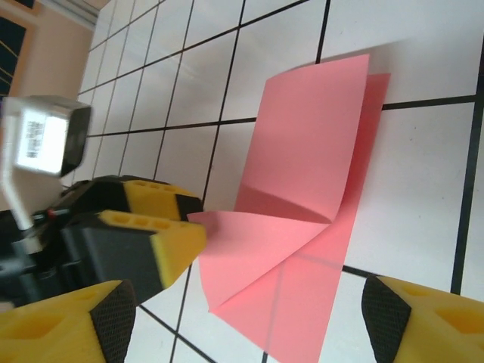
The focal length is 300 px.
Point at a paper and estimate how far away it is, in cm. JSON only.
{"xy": [273, 259], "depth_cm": 20.8}
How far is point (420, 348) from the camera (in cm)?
6.4
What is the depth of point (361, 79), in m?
0.194
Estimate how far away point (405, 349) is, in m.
0.070
